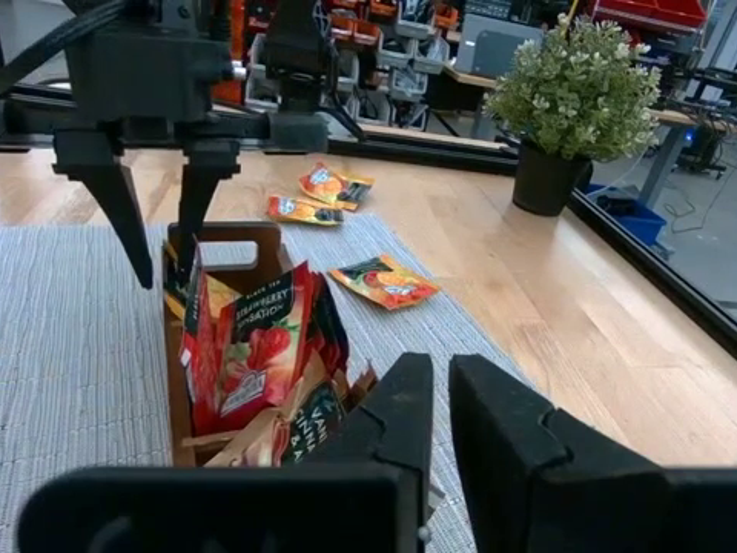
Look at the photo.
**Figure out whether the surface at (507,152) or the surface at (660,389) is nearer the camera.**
the surface at (660,389)

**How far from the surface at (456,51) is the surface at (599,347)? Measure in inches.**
around 76.0 in

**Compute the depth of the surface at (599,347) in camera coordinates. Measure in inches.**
around 15.3 in

